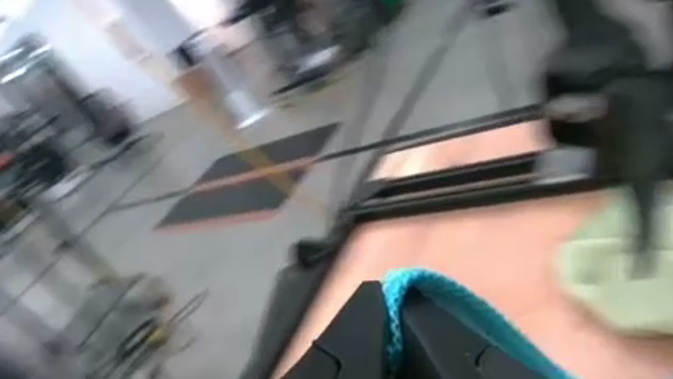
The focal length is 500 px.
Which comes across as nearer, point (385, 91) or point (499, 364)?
point (499, 364)

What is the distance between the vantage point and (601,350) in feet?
1.324

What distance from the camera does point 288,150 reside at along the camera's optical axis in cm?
377.7

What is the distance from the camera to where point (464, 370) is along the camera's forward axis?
2.55 inches

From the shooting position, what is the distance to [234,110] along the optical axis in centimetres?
517.2

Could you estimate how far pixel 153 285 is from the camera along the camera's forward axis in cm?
298.4

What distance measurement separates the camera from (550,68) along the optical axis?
0.237m

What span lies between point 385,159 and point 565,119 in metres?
0.683

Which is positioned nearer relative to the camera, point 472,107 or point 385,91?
point 472,107

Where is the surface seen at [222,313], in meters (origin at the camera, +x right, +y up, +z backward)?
(-0.566, -0.617, -2.446)

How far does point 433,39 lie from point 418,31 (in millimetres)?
415

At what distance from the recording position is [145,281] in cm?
303.5

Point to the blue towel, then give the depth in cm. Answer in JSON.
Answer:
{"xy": [445, 293], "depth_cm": 10.0}

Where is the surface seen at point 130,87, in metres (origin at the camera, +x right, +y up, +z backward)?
(-2.121, 1.047, -5.199)

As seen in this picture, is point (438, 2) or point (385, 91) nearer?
point (385, 91)

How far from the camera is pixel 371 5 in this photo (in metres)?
4.983

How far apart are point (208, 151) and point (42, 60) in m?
1.700

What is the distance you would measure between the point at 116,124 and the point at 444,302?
5740mm
